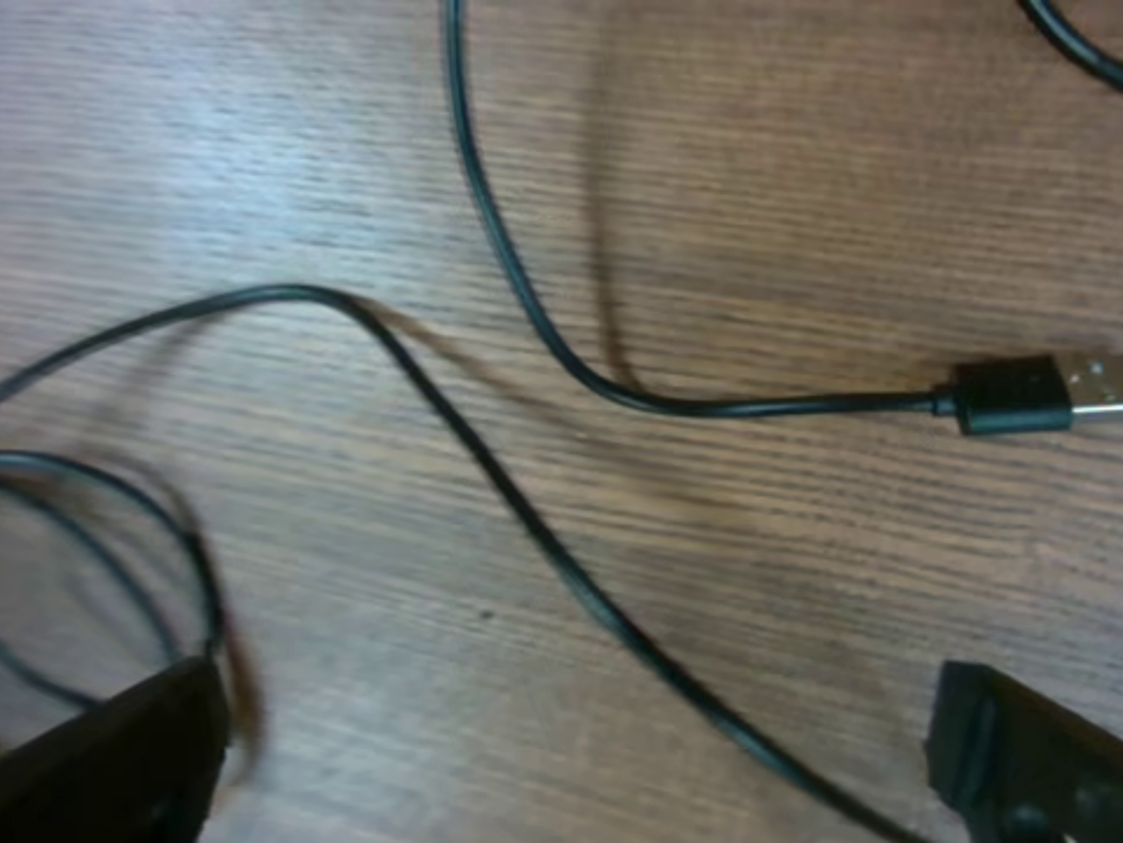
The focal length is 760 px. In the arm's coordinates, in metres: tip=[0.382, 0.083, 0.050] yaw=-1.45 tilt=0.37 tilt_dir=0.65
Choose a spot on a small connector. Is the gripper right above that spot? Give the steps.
Small connector: pixel (1032, 394)
Spot straight below the gripper: (650, 558)
Offset right in the picture ~ 0.065 m
Offset up in the picture ~ 0.035 m
Picture right, in the arm's axes = (cos(yaw), sin(yaw)) = (cos(-1.45), sin(-1.45)) = (0.121, -0.993)
Picture up, in the arm's axes = (-sin(yaw), cos(yaw)) = (0.993, 0.121)
Move = offset right * picture right + offset up * picture up = 0.065 * (0.121, -0.993) + 0.035 * (0.993, 0.121) = (0.043, -0.060) m
New position = tip + move = (0.382, 0.083) + (0.043, -0.060) = (0.425, 0.023) m
Length of the move = sqrt(0.043**2 + (-0.060)**2) = 0.074 m
Lined up (within 0.02 m)? 0.074 >= 0.02, so no
